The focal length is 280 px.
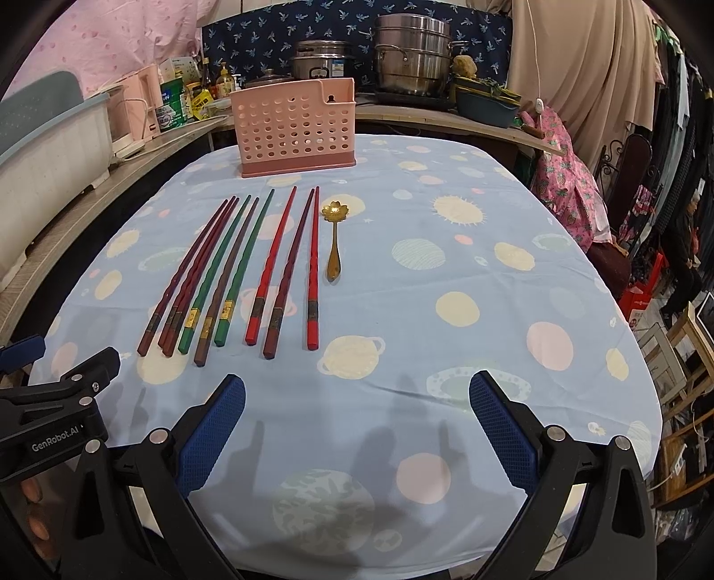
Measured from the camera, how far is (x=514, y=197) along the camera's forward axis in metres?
0.349

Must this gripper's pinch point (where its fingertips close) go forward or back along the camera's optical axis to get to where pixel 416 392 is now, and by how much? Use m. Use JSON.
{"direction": "forward", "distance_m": 0.031}

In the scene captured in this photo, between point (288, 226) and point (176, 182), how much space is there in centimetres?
33.3

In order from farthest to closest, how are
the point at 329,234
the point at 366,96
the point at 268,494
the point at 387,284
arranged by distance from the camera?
1. the point at 366,96
2. the point at 329,234
3. the point at 387,284
4. the point at 268,494

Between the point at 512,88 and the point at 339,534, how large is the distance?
4.709 ft

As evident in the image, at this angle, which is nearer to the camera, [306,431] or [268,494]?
[268,494]

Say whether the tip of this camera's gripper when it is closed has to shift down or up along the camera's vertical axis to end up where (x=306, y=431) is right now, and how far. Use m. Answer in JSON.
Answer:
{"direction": "down", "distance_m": 0.038}

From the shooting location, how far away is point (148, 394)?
0.148 m

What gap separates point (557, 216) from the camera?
78.9 cm

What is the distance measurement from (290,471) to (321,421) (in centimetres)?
3.5

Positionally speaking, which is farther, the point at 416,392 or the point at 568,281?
the point at 568,281

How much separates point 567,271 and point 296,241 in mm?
290

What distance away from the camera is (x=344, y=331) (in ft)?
0.628

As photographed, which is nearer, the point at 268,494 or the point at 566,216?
the point at 268,494

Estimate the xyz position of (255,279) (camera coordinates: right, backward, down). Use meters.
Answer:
(-0.089, -0.226, -0.017)

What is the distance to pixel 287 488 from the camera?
11.9 cm

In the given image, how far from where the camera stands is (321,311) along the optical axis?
204 millimetres

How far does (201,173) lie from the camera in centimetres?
42.2

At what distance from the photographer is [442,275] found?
230 mm

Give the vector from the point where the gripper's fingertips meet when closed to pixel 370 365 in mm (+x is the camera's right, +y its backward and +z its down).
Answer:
(6, -44, 5)

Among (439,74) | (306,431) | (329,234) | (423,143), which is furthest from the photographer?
(439,74)

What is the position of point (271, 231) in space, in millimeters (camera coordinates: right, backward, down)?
(-92, -276, -72)

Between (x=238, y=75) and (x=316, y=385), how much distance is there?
1.500 m

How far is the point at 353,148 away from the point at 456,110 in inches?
26.65

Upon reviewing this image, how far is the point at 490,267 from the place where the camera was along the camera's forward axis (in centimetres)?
23.8

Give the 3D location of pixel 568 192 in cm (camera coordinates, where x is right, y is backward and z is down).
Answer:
(74.8, -72.3, -38.2)

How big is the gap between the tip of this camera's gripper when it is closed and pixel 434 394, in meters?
0.058
